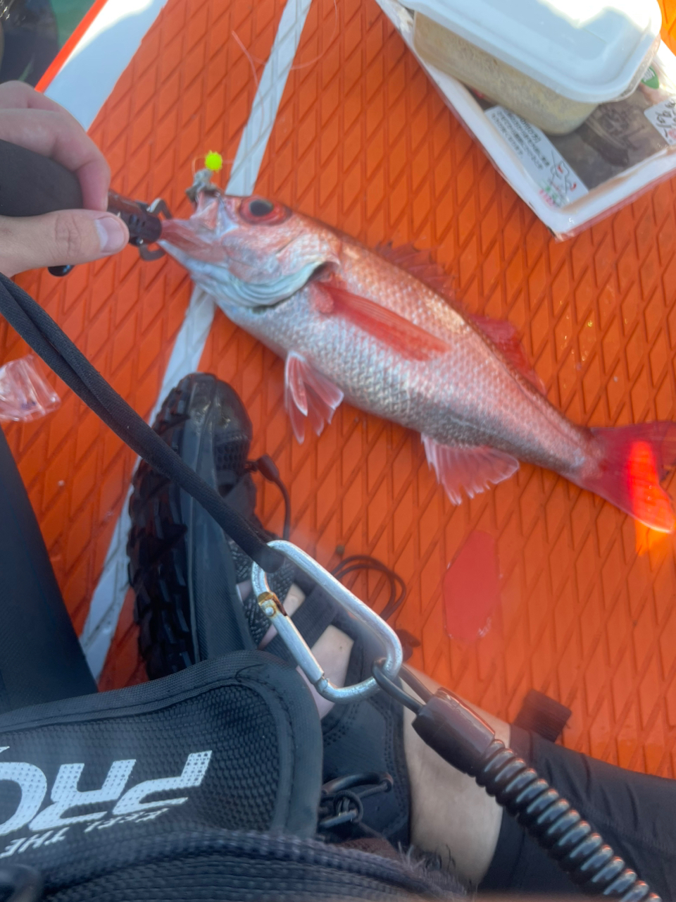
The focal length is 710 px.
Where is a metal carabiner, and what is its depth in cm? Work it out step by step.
Pixel: (298, 640)
Edges: (270, 542), (377, 686)
Span in the image = sqrt((377 - 270)^2 + (686 - 542)^2) = 179 px
Physical span ≈ 7.0 cm
Depth = focal length * physical span / span in the image = 710 * 7.0 / 179 = 27.8 cm
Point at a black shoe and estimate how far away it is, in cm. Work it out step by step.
Pixel: (214, 604)
Edges: (156, 421), (401, 843)
Span in the image = sqrt((401 - 156)^2 + (843 - 421)^2) = 488 px
Physical span ≈ 27.5 cm
Depth = focal length * physical span / span in the image = 710 * 27.5 / 488 = 40.0 cm
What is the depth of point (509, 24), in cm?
43.2
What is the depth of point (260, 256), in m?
0.43
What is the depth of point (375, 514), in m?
0.45
